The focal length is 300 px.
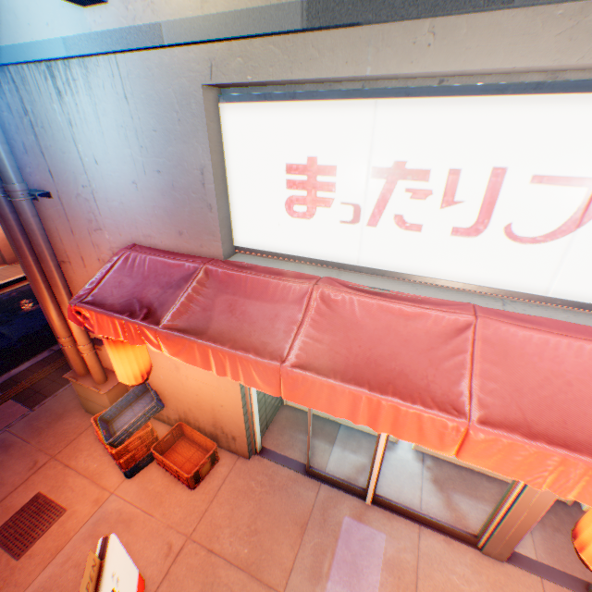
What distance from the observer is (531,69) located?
181 cm

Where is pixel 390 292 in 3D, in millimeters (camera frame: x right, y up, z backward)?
(873, 30, -2725)

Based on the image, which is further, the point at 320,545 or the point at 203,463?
the point at 203,463

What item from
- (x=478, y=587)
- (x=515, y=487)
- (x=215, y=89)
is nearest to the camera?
(x=215, y=89)

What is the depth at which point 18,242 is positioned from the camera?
13.9 feet

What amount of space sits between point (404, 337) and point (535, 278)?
1.16 metres

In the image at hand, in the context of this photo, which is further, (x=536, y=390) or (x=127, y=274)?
(x=127, y=274)

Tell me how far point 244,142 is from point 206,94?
1.58 ft

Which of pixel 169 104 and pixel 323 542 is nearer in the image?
pixel 169 104

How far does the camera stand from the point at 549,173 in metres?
2.08

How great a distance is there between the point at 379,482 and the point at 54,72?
6.88m

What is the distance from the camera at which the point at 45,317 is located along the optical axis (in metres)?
9.41

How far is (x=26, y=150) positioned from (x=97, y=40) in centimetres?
202

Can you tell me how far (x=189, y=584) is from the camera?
3.79m

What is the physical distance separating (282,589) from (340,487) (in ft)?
4.98

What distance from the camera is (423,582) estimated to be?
3805 millimetres

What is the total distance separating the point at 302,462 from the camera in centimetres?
514

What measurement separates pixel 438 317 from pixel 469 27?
1888 millimetres

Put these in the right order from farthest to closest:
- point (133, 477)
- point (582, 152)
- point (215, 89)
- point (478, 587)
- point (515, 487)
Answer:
point (133, 477)
point (478, 587)
point (515, 487)
point (215, 89)
point (582, 152)

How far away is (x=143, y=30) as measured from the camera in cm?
251

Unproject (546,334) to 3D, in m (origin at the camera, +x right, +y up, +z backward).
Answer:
(1.83, -0.28, -2.16)

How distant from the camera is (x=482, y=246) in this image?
8.05 ft

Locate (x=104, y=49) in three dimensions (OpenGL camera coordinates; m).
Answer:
(-1.76, 2.28, -2.73)
